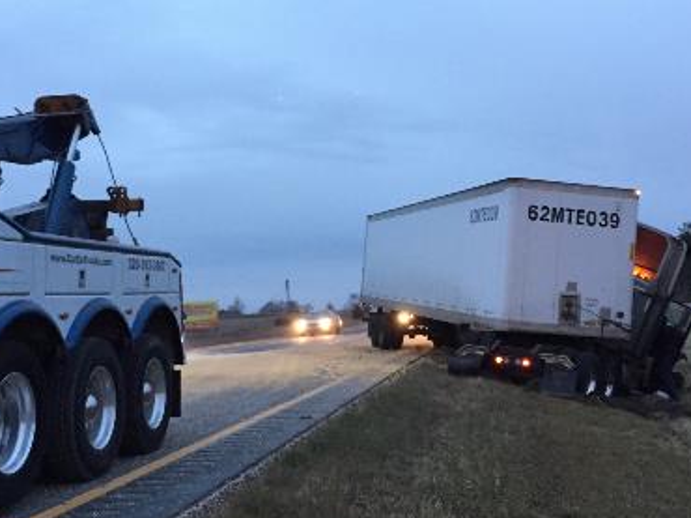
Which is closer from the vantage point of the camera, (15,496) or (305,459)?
(15,496)

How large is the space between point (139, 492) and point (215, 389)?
8207mm

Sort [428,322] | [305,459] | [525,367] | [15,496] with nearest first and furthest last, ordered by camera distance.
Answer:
[15,496] → [305,459] → [525,367] → [428,322]

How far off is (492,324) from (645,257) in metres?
3.86

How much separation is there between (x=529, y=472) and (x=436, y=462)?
38.8 inches

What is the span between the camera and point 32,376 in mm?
7542

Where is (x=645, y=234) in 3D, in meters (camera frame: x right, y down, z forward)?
(6.28, -0.51, 21.61)

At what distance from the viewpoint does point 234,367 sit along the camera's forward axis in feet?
69.1

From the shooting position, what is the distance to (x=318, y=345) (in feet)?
109

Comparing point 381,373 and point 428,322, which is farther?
point 428,322

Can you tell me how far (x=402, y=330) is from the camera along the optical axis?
30.9 meters

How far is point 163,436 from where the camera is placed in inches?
412

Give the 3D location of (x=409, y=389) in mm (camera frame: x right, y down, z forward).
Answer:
(975, 1972, 15725)

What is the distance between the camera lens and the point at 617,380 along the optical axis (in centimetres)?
2023

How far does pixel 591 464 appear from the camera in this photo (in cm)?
1083

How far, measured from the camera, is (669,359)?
2101 cm

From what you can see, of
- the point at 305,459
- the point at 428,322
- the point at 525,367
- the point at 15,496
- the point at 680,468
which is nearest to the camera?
the point at 15,496

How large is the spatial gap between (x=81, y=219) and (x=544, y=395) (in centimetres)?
1049

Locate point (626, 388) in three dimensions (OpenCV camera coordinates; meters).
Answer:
(5.52, 2.53, 20.41)

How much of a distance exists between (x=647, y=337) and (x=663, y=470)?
951 centimetres

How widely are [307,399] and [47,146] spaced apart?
6011 millimetres

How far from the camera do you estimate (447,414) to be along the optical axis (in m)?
13.6

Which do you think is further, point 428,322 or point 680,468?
point 428,322
